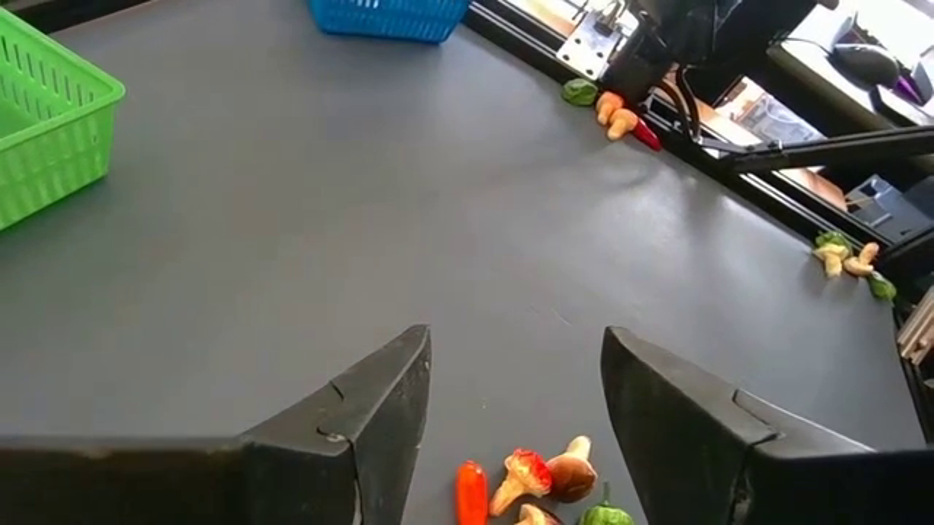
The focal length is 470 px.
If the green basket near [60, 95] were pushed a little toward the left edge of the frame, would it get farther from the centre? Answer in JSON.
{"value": "yes"}

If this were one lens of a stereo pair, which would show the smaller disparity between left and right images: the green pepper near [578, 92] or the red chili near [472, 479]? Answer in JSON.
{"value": "the green pepper"}

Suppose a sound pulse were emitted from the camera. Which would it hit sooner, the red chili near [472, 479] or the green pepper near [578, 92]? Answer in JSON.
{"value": "the red chili"}

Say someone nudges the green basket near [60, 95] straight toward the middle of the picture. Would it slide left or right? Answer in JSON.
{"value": "right"}

